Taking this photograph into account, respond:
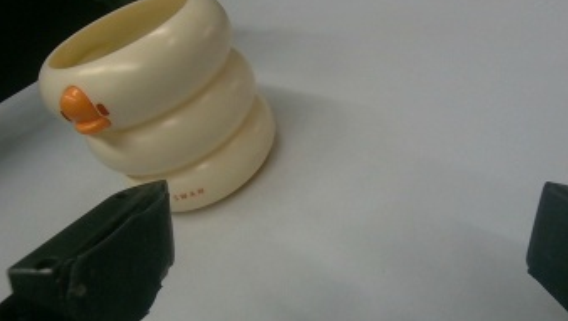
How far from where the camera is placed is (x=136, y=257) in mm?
74

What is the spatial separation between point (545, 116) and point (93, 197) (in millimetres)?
294

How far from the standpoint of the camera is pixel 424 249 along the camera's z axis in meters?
0.154

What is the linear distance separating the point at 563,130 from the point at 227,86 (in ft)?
0.554

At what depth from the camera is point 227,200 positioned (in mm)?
222

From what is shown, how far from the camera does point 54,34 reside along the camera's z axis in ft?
1.825

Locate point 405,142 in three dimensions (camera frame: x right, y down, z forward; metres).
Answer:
(0.070, -0.010, 0.204)

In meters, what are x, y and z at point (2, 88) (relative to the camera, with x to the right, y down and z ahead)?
(-0.383, -0.098, 0.531)

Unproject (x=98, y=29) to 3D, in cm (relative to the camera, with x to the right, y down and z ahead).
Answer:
(-10.7, -7.6, 22.3)

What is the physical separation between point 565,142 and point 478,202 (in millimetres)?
55

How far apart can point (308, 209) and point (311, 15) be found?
0.838ft

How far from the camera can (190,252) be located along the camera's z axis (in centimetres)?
20.2

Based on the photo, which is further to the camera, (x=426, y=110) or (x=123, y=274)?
(x=426, y=110)

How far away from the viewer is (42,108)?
0.446 m

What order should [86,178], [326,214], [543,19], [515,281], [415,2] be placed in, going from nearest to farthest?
[515,281], [326,214], [543,19], [86,178], [415,2]

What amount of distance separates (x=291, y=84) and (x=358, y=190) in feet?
0.429

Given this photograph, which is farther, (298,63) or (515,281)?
(298,63)

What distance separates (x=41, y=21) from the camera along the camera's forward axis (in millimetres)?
540

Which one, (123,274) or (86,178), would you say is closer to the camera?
(123,274)

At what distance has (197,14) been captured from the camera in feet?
0.576

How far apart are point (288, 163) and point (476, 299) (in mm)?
129

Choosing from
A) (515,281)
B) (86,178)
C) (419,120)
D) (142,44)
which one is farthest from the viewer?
(86,178)

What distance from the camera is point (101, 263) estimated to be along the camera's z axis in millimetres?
65
